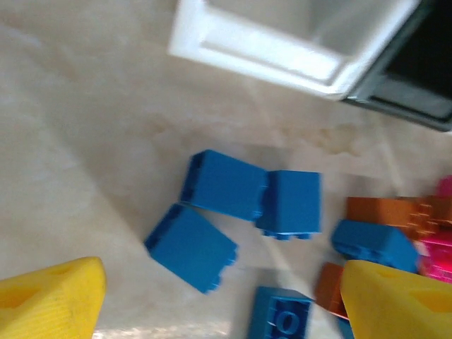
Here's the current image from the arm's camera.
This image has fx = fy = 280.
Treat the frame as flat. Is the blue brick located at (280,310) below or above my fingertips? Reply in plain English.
The blue brick located at (280,310) appears below the fingertips in the frame.
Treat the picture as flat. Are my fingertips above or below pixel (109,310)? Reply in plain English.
The fingertips appear above pixel (109,310) in the picture.
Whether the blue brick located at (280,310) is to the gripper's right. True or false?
true
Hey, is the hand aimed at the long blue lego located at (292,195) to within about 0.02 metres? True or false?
false
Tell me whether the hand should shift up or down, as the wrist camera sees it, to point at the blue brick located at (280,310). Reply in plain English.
In image space, the end effector points at the blue brick located at (280,310) after moving down.
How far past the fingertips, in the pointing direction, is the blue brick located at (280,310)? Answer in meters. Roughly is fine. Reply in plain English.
For the fingertips to be even with the blue brick located at (280,310), the arm must advance 0.05 metres.
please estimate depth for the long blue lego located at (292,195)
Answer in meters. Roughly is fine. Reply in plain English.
The long blue lego located at (292,195) is at a depth of 0.17 metres.
